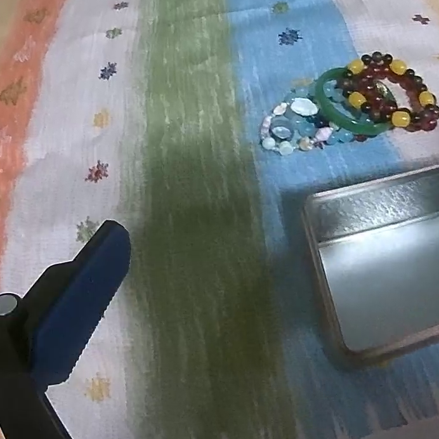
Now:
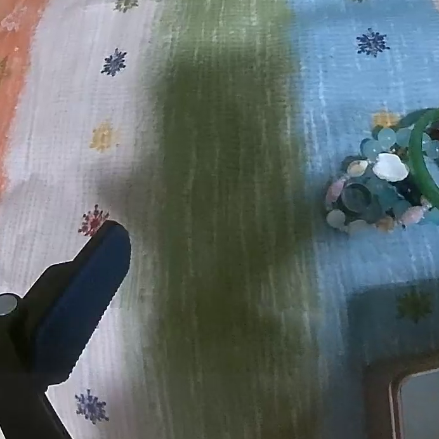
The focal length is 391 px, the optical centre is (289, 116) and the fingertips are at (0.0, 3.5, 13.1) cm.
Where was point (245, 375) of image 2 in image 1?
[207, 252]
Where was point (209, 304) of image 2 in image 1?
[181, 205]
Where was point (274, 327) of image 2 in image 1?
[229, 219]
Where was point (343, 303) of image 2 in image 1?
[278, 196]
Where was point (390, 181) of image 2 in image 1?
[305, 115]
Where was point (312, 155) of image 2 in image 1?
[250, 108]
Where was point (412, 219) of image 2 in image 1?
[322, 135]
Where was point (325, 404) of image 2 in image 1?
[274, 275]
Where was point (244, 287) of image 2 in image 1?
[206, 193]
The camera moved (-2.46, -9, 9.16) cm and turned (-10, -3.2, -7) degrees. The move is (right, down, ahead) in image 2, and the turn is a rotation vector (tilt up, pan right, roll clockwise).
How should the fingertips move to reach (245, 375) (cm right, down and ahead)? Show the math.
Match in image 1: (207, 252)
Lens distortion: too large to triangulate
Depth by eye ~ 17.1 cm
Right of the camera ~ -2.3 cm
Down from the camera ~ 13.6 cm
From the fingertips = (right, down, depth) - fingertips = (-2.3, 13.6, 17.1) - (0.0, 3.5, 13.1) = (-2.3, 10.1, 4.0) cm
Between the fingers? no
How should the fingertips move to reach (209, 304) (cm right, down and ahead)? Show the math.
Match in image 1: (181, 205)
Lens distortion: too large to triangulate
Depth by eye ~ 18.9 cm
Right of the camera ~ -4.3 cm
Down from the camera ~ 10.0 cm
From the fingertips = (right, down, depth) - fingertips = (-4.3, 10.0, 18.9) - (0.0, 3.5, 13.1) = (-4.3, 6.5, 5.8) cm
Between the fingers? no
